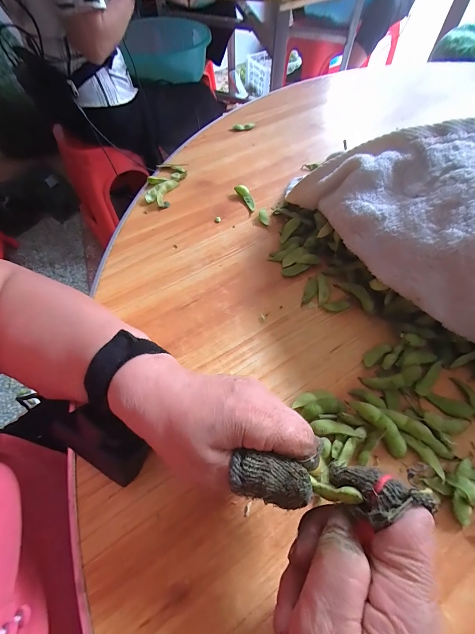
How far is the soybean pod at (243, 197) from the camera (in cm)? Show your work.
Edge pixels: (236, 186), (254, 211)
True size ~ 4.3 cm
Apparent size = sqrt((254 - 236)**2 + (211 - 186)**2) = 31 px
Focal length ~ 280 px
Depth = focal length * true size / apparent size = 280 * 4.3 / 31 = 38.8 cm
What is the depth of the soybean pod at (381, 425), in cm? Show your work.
Edge pixels: (357, 400), (404, 456)
True size ~ 5.8 cm
Apparent size = sqrt((404 - 357)**2 + (456 - 400)**2) = 73 px
Depth = focal length * true size / apparent size = 280 * 5.8 / 73 = 22.2 cm
